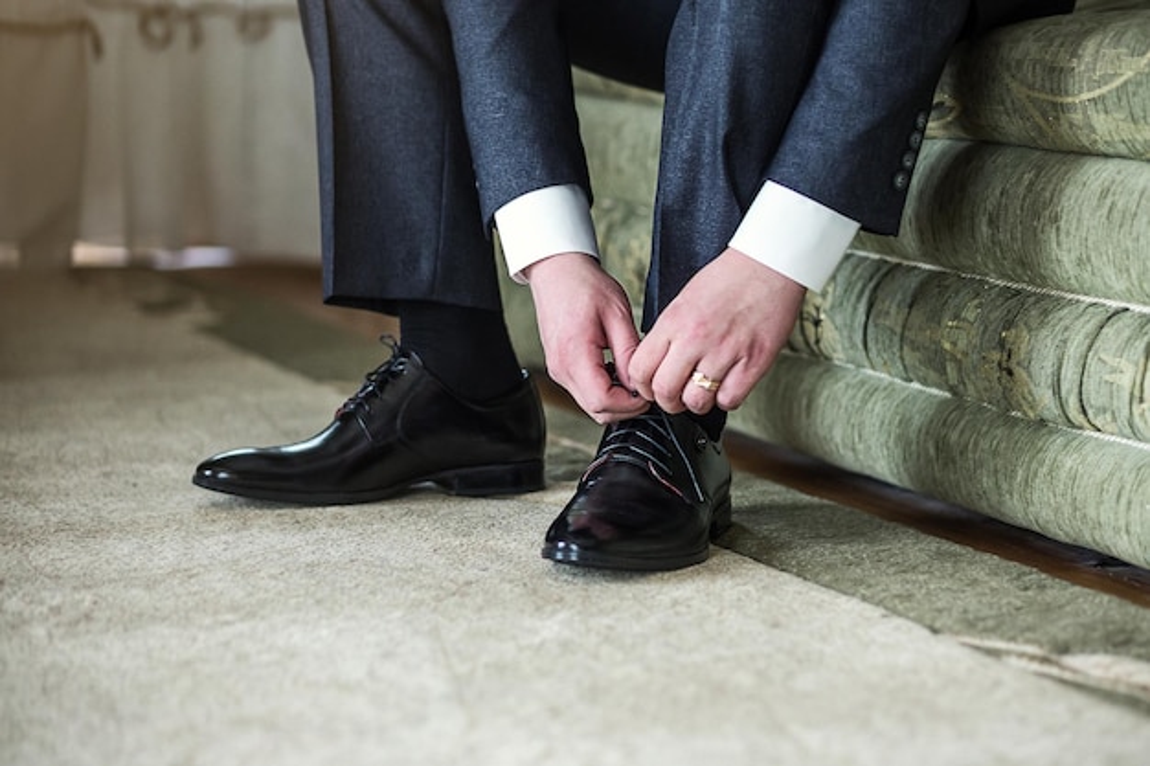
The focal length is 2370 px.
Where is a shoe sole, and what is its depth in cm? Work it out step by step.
Pixel: (441, 480)
Edges: (195, 484), (541, 480)
Size in the image = sqrt((541 - 195)^2 + (484 - 480)^2) = 346 px
Physical size ≈ 29.0 cm
Distance = focal length * physical size / size in the image = 2370 * 29.0 / 346 = 198.6 cm
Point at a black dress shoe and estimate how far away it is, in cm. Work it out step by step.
Pixel: (397, 447)
Edges: (191, 480), (541, 425)
Size in the image = sqrt((541 - 191)^2 + (480 - 425)^2) = 354 px
Physical size ≈ 29.2 cm
Distance = focal length * physical size / size in the image = 2370 * 29.2 / 354 = 195.5 cm
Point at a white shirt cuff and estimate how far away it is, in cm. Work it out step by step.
Pixel: (794, 236)
Edges: (744, 217), (844, 254)
Size in the image = sqrt((844 - 744)^2 + (254 - 217)^2) = 107 px
Physical size ≈ 7.6 cm
Distance = focal length * physical size / size in the image = 2370 * 7.6 / 107 = 168.3 cm
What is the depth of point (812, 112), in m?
1.703
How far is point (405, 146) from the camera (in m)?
1.931
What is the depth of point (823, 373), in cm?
211.2
